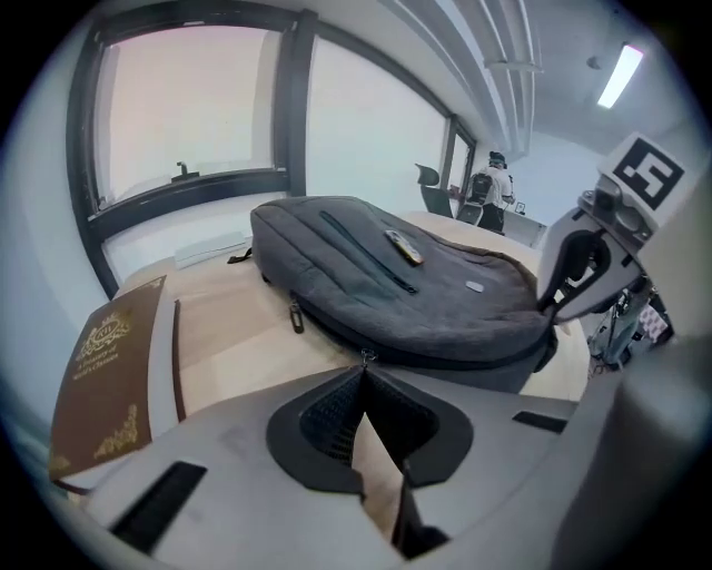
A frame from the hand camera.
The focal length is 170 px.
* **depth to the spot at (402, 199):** 119.5 centimeters
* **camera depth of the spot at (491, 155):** 123.2 centimeters
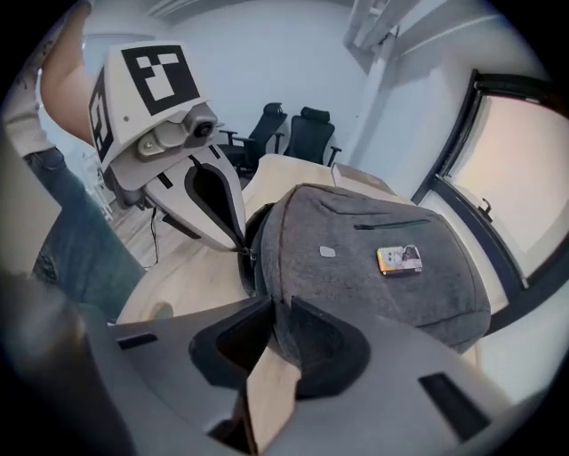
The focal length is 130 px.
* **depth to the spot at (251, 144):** 126.5 centimeters
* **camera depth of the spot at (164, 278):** 13.6 centimeters
